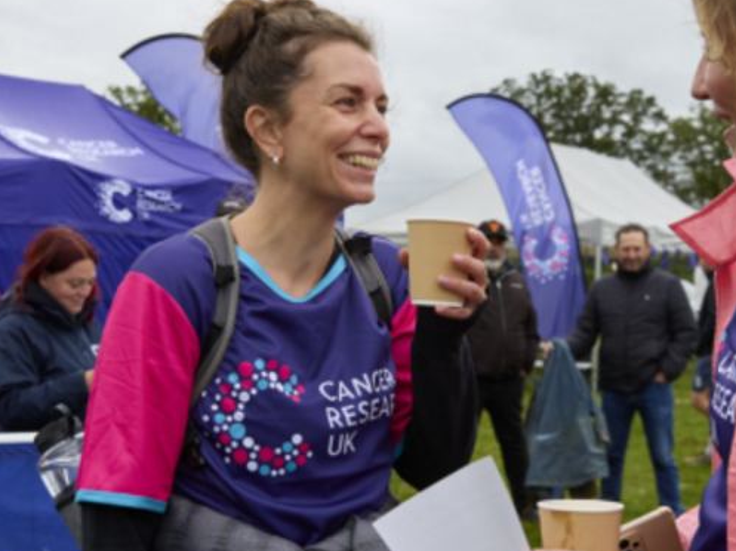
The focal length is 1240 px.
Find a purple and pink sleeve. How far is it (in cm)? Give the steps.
Pixel: (139, 399)
Endpoints: (122, 505), (157, 283)
Size in pixels = √((157 - 122)² + (505 - 283)²) = 225 px
Physical size ≈ 23.6 cm
Depth = focal length × physical size / size in pixels = 1240 × 23.6 / 225 = 130.1 cm
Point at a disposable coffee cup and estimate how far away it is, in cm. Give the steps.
Pixel: (436, 259)
Endpoints: (428, 305), (442, 221)
Size in pixels = √((442 - 428)² + (305 - 221)²) = 85 px
Physical size ≈ 9.6 cm
Depth = focal length × physical size / size in pixels = 1240 × 9.6 / 85 = 140.0 cm
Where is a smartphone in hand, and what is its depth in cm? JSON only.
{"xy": [655, 544], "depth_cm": 132.6}
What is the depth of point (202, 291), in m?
1.35
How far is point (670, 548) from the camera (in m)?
1.34
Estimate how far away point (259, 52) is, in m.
1.49
